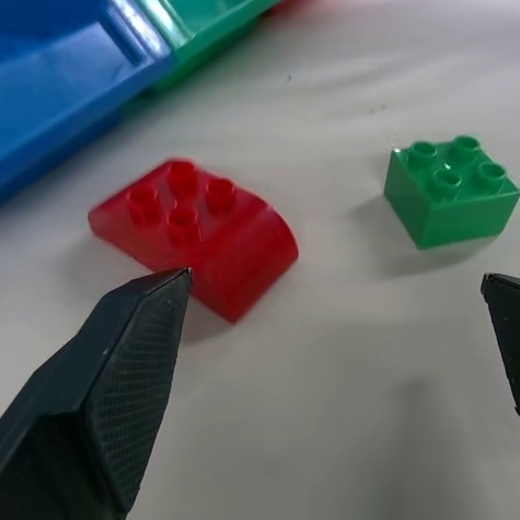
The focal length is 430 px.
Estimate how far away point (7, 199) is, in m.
0.15
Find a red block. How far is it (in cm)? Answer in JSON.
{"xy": [183, 216], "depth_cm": 12.0}
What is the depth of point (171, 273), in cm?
9.4
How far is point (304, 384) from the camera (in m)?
0.11
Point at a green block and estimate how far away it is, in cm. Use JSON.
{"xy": [451, 196], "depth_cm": 13.1}
